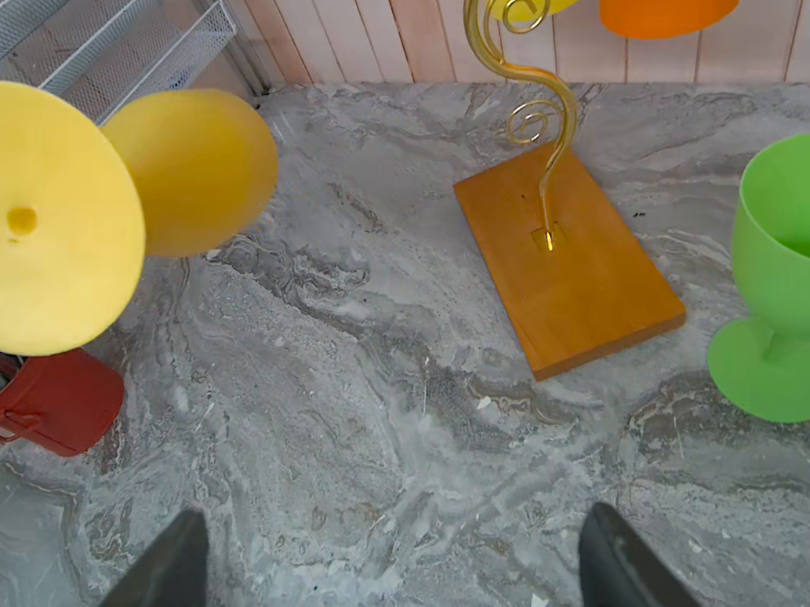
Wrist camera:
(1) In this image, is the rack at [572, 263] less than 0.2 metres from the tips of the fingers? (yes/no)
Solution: No.
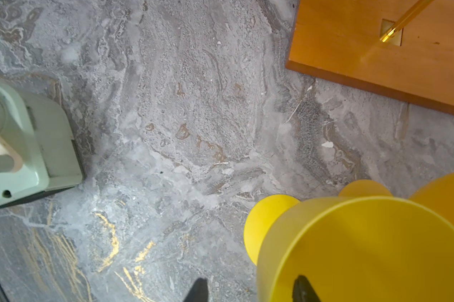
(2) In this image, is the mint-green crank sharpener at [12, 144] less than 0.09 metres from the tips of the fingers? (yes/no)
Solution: No.
